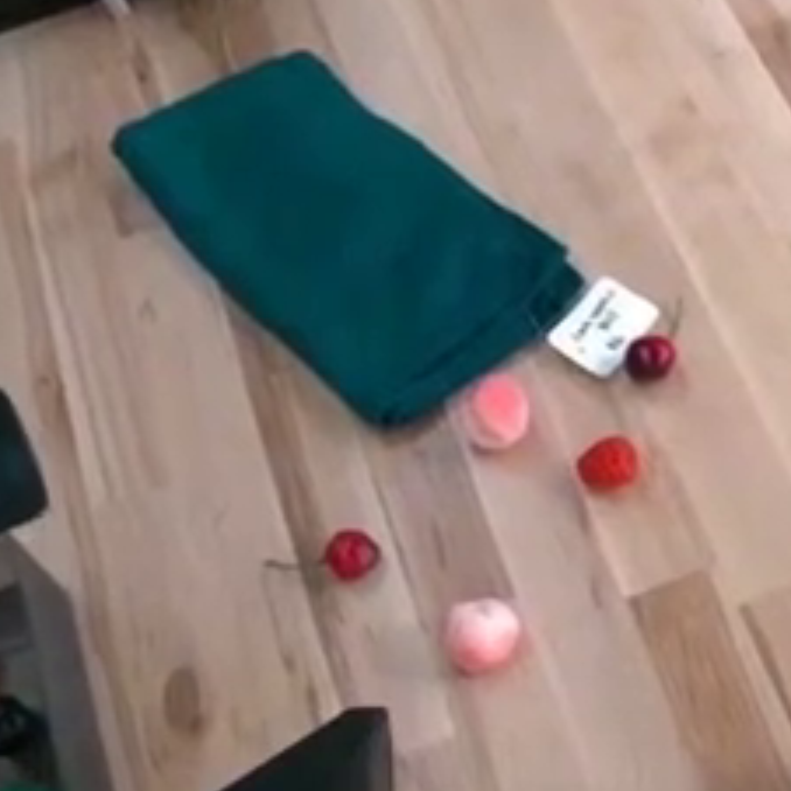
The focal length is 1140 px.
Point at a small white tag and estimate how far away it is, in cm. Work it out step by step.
Position in the image: (610, 316)
Edge pixels: (575, 361), (631, 293)
Apparent size = √((631 − 575)² + (361 − 293)²) = 88 px
True size ≈ 4.5 cm
Depth = focal length × true size ÷ apparent size = 1140 × 4.5 ÷ 88 = 58.3 cm
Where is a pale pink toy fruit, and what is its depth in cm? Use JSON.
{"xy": [484, 624], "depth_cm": 47.1}
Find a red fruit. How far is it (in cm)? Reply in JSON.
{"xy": [610, 467], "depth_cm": 50.6}
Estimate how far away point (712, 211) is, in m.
0.576
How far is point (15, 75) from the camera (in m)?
0.658
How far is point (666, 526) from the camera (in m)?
0.511
